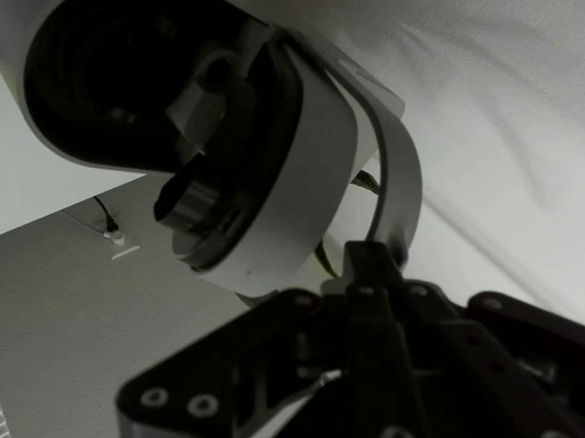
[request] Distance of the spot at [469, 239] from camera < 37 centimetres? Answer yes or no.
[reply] no
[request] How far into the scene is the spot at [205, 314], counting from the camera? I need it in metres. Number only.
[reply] 1.042
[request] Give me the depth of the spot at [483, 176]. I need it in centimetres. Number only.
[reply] 66.4
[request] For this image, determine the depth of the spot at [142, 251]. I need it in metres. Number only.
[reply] 1.089
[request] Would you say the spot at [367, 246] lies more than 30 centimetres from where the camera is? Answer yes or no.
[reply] no
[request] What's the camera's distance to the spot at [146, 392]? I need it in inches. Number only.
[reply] 3.4
